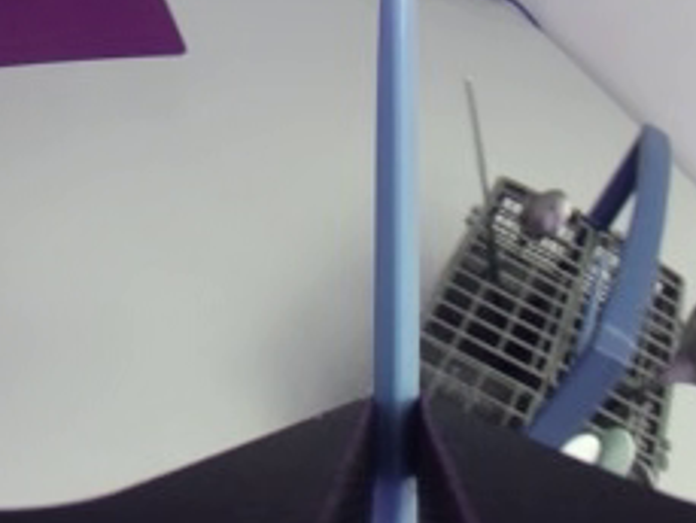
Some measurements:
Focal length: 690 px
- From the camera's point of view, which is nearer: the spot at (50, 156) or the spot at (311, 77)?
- the spot at (50, 156)
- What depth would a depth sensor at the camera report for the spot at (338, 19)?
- 823 mm
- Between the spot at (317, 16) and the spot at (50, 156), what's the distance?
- 415 mm
